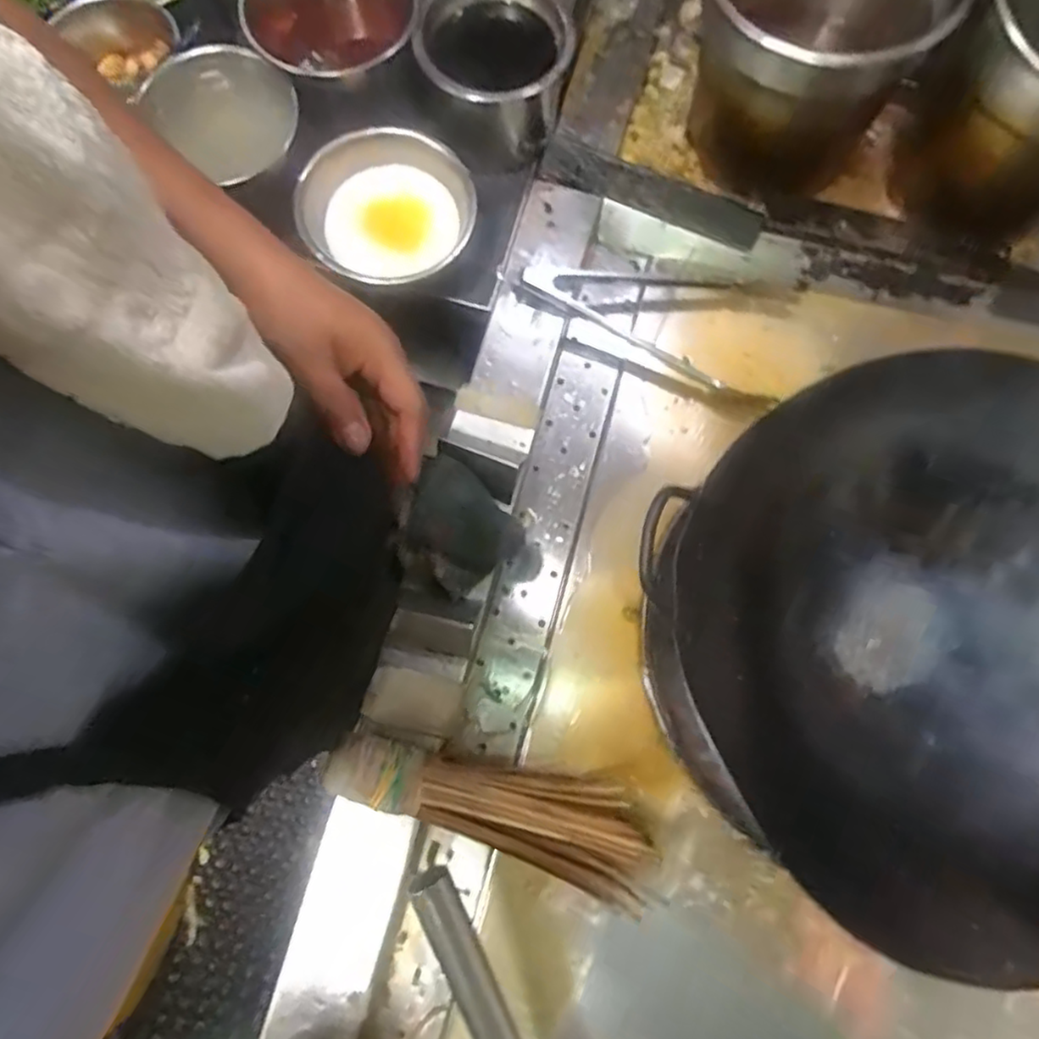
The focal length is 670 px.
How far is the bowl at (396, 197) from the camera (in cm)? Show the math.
Edge pixels: (293, 206), (477, 206)
Physical span ~ 19.1 cm
Span in pixels = 477 - 293 = 184 px
Depth = focal length * physical span / span in pixels = 670 * 19.1 / 184 = 69.5 cm
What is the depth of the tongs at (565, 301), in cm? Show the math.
Edge pixels: (528, 266), (778, 402)
Physical span ~ 29.9 cm
Span in pixels = sqrt((778 - 528)**2 + (402 - 266)**2) = 285 px
Depth = focal length * physical span / span in pixels = 670 * 29.9 / 285 = 70.3 cm
